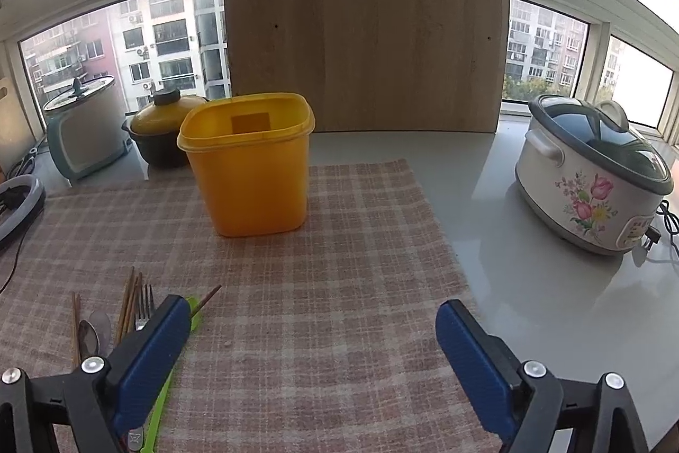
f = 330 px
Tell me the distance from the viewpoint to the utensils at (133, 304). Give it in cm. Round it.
It's about 31 cm away.
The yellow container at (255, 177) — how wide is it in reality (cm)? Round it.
About 12 cm, judging by the image.
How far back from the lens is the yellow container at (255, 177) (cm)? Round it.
33 cm, roughly.
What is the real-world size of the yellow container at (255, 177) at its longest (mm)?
It measures roughly 176 mm.
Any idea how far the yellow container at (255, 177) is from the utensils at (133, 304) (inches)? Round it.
I'd say 8 in.
